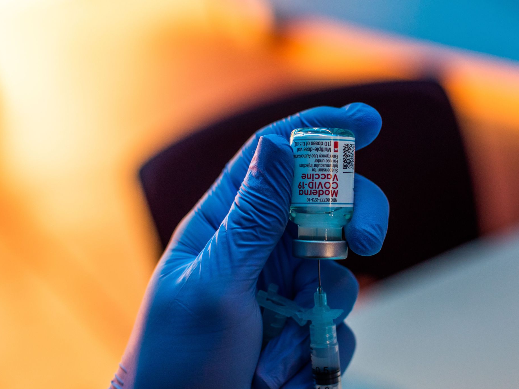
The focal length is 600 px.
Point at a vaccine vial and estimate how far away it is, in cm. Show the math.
Position in the image: (322, 191)
Edge pixels: (319, 258), (324, 128)
Size in the image = sqrt((324 - 319)^2 + (258 - 128)^2) = 130 px
True size: about 4.8 cm
Distance from the camera = focal length * true size / size in the image = 600 * 4.8 / 130 = 22.2 cm
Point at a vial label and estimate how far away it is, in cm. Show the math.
Position in the image: (323, 171)
Edge pixels: (321, 136), (326, 205)
Size in the image = sqrt((326 - 321)^2 + (205 - 136)^2) = 69 px
True size: about 2.5 cm
Distance from the camera = focal length * true size / size in the image = 600 * 2.5 / 69 = 21.7 cm
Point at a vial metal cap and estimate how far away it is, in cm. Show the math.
Position in the image: (319, 249)
Edge pixels: (292, 248), (346, 250)
Size in the image = sqrt((346 - 292)^2 + (250 - 248)^2) = 54 px
True size: about 2.0 cm
Distance from the camera = focal length * true size / size in the image = 600 * 2.0 / 54 = 22.2 cm
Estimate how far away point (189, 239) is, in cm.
26.6
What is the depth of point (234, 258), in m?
0.233
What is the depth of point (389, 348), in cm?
33.6
